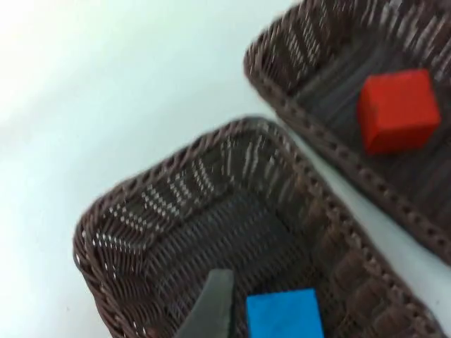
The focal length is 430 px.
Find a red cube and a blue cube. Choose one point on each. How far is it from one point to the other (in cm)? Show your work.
Red cube: at (398, 114), depth ≈ 34.8 cm
Blue cube: at (282, 315), depth ≈ 30.1 cm
Gap across the image ≈ 17.8 cm
Depth gap = 34.8 − 30.1 = 4.7 cm
Total distance = √(gap across the image² + depth gap²) = √(17.8² + 4.7²) = 18.4 cm
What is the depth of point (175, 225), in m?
0.376
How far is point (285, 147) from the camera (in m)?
0.348
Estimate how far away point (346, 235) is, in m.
0.323
